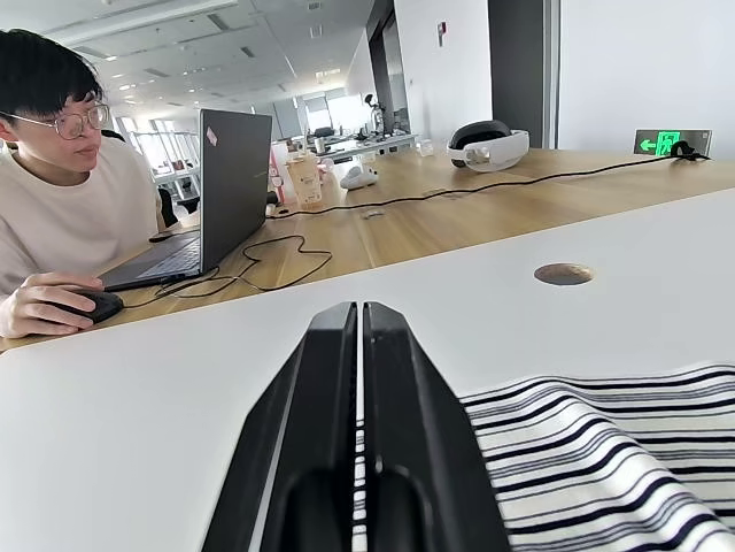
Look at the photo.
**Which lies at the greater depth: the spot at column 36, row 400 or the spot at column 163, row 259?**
spot at column 163, row 259

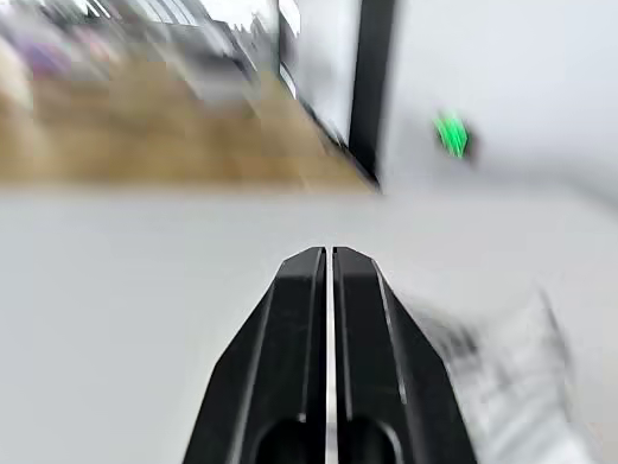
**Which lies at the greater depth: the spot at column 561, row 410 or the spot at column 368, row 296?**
spot at column 561, row 410

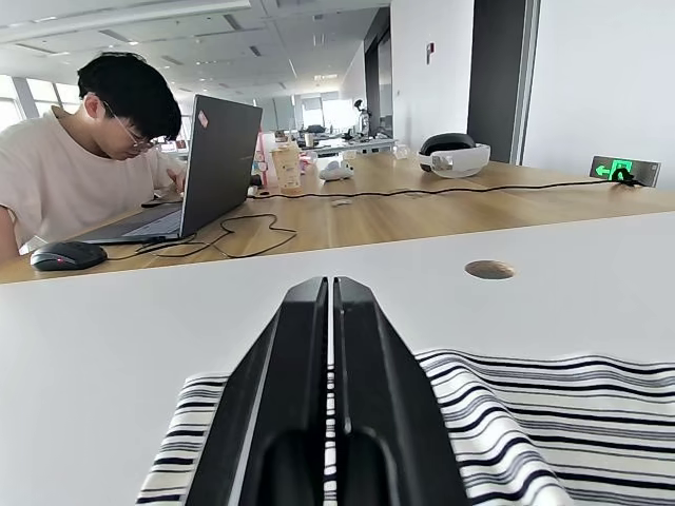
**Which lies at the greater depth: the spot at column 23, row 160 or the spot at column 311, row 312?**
spot at column 23, row 160

